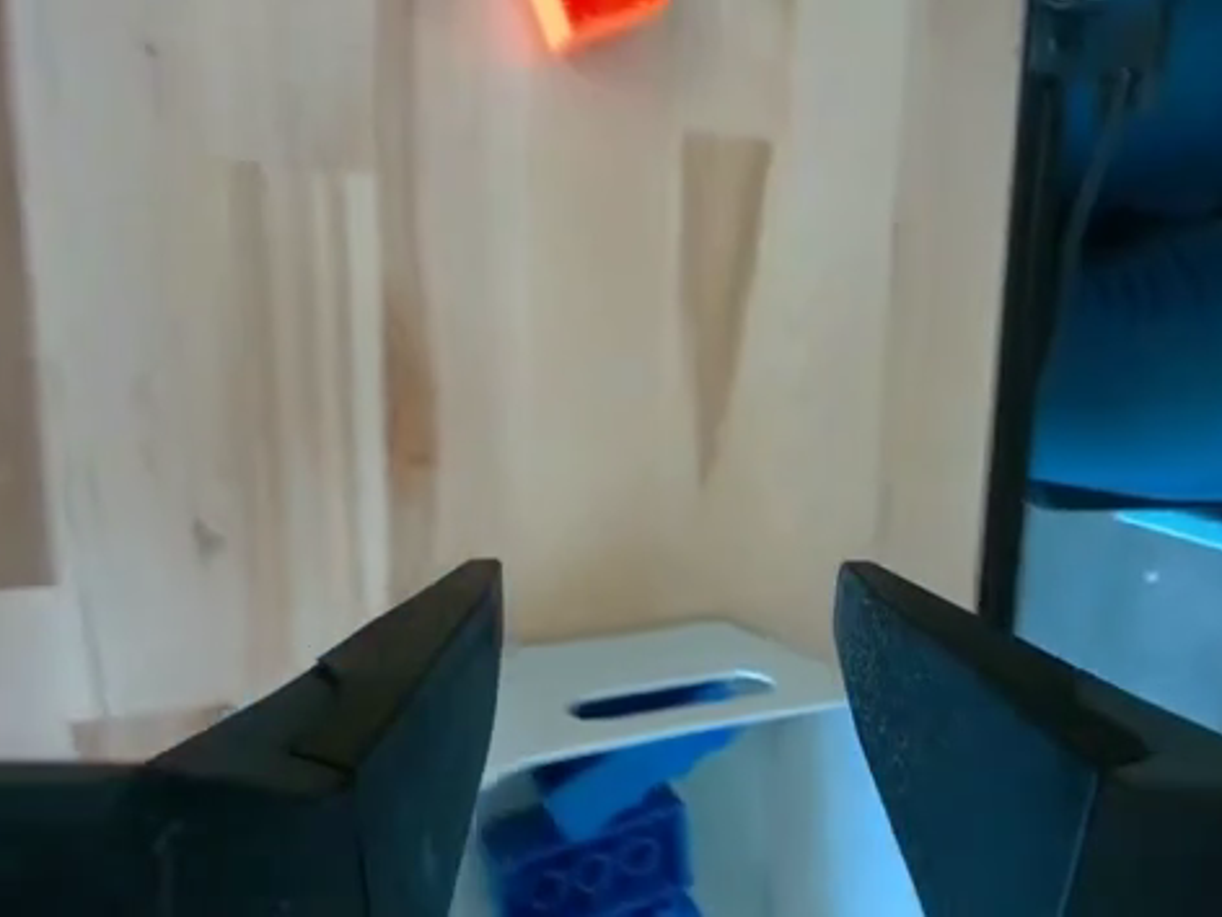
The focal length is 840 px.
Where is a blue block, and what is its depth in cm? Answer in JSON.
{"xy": [557, 879], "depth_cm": 26.5}
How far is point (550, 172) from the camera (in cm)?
25.8
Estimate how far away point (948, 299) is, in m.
0.316
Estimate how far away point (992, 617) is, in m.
0.342
